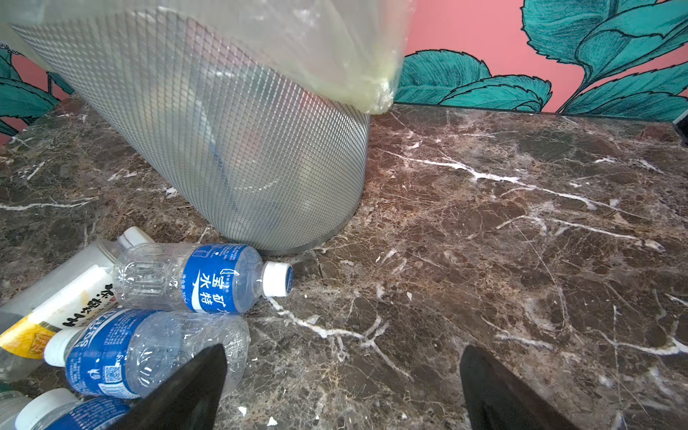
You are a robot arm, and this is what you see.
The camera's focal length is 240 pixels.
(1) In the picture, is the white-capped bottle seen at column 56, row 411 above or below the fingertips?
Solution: below
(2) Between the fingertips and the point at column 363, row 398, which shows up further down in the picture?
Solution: the point at column 363, row 398
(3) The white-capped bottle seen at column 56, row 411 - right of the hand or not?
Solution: no
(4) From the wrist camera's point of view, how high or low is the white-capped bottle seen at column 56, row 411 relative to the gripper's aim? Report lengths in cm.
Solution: down: 11.4 cm
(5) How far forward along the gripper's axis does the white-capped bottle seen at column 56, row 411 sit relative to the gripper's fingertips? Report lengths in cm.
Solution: around 4.3 cm
